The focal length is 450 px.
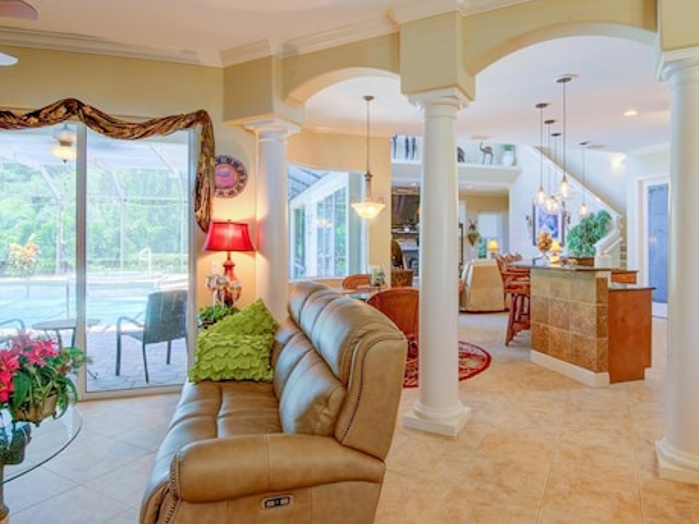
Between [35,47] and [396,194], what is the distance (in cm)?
1056

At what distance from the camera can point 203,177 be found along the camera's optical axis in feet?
13.7

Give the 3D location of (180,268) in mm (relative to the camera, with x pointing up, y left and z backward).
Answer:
(-57, 1564, -4377)

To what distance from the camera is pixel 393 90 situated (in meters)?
4.86

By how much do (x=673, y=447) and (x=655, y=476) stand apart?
0.19 metres

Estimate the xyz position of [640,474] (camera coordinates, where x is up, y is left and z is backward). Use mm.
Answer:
(-1206, -1657, -2478)

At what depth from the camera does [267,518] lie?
163 cm

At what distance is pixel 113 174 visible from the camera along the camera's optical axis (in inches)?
166

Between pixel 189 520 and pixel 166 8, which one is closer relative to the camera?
pixel 189 520

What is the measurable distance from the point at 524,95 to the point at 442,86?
2575 millimetres

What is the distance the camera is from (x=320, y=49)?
3742mm

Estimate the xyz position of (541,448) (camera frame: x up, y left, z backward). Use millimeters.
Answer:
(-1197, -1239, -2849)

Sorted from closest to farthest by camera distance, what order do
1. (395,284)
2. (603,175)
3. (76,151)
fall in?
(76,151), (395,284), (603,175)

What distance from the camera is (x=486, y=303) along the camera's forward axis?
8.11m

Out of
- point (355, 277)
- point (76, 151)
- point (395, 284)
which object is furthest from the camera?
point (395, 284)

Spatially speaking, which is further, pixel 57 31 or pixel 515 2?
pixel 57 31

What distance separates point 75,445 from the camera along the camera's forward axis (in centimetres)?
315

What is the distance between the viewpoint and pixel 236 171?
170 inches

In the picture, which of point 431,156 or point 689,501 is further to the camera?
point 431,156

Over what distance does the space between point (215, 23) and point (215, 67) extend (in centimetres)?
70

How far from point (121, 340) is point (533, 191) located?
33.9 feet

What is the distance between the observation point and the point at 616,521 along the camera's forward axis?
2077 mm

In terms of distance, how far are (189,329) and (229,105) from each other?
2.12 meters
